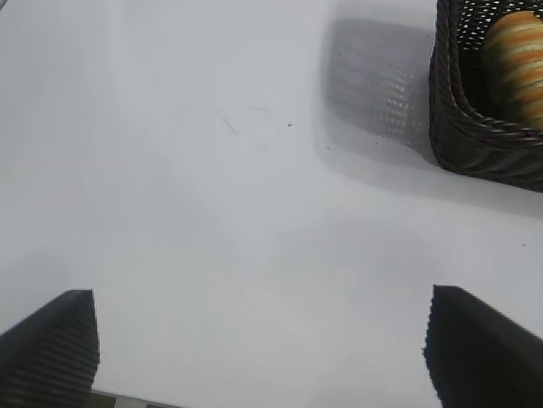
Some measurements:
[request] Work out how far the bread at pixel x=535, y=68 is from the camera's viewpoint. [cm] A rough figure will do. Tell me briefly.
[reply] Looking through the camera, the bread at pixel x=535, y=68 is about 44 centimeters away.
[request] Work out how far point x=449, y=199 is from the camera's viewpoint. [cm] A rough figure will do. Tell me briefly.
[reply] Looking through the camera, point x=449, y=199 is about 43 centimeters away.
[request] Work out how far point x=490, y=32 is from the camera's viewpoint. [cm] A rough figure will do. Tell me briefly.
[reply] Looking through the camera, point x=490, y=32 is about 50 centimeters away.
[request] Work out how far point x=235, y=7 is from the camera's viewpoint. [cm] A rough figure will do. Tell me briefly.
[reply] Looking through the camera, point x=235, y=7 is about 52 centimeters away.
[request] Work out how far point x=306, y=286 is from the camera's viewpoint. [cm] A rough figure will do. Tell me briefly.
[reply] Looking through the camera, point x=306, y=286 is about 38 centimeters away.
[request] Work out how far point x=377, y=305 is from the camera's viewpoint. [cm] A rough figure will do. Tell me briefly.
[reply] Looking through the camera, point x=377, y=305 is about 38 centimeters away.
